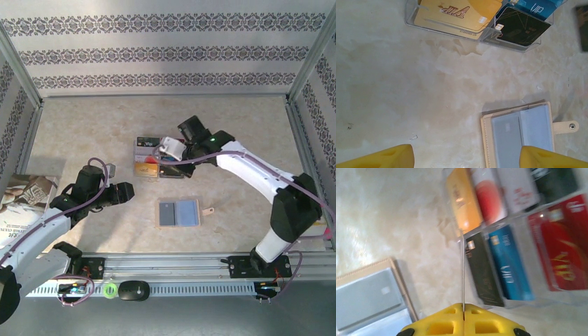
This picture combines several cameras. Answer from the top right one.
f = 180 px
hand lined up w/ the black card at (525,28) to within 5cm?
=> Nope
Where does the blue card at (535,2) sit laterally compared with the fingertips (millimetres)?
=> right: 88
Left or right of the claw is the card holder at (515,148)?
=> right
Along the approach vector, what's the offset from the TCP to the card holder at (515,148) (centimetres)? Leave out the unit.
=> 11.9
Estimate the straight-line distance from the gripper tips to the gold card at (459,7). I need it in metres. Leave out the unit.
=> 0.152
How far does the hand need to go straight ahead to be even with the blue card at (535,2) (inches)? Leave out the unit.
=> 7.2
